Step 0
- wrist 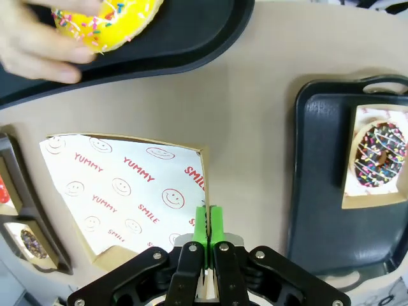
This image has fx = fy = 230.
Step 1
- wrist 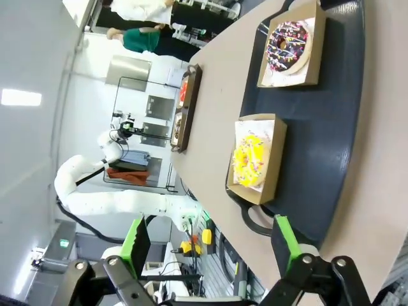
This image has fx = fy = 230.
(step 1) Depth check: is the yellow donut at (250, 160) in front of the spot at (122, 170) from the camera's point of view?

yes

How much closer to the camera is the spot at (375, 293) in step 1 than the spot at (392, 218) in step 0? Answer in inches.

5.9 inches

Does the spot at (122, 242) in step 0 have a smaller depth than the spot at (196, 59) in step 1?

yes

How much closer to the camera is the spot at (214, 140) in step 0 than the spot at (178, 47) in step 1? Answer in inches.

97.7 inches

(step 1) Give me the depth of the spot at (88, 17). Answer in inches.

134.9 inches

